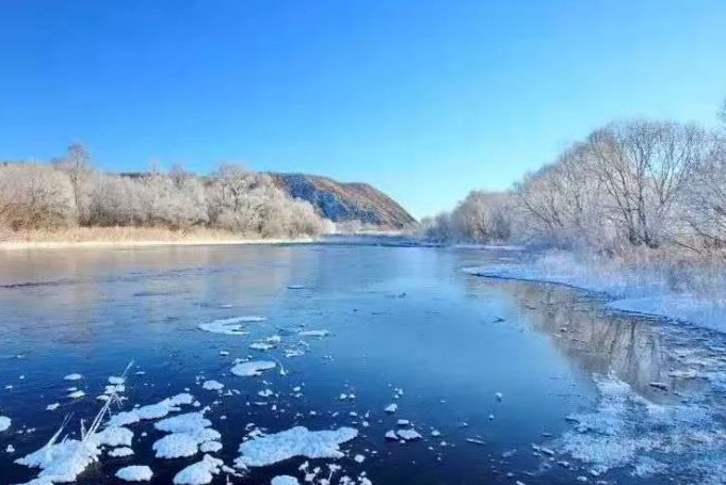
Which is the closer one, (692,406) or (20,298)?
(692,406)

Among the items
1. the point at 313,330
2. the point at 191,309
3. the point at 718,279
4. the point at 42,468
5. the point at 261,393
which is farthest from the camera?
the point at 718,279

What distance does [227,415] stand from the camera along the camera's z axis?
22.5 feet

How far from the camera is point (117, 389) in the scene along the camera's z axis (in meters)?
7.63

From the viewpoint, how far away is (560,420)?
24.2 ft

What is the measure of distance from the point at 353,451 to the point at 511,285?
20.3m

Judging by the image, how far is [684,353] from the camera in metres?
11.8

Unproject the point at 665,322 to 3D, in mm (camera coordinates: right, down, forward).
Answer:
(8552, 2331, 15682)

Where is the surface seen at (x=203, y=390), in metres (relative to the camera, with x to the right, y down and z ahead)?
(-2.53, 2.33, 7.90)

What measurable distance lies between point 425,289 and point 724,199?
12.6 m

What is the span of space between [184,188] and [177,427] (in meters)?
76.3

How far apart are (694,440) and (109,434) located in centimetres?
715

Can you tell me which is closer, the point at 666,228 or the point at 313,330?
the point at 313,330

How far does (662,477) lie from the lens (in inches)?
224

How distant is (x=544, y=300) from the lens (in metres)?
20.3

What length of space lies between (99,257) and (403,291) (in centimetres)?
2515

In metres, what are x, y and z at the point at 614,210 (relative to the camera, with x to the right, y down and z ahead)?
(15.18, -1.85, 33.65)

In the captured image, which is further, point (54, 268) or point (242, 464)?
point (54, 268)

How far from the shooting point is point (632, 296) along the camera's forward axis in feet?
68.0

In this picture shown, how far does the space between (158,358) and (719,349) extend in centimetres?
1210

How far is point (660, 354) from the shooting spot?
11.7 m

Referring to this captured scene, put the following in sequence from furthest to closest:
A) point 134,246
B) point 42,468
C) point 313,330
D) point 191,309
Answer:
1. point 134,246
2. point 191,309
3. point 313,330
4. point 42,468

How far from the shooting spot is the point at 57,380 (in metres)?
8.03
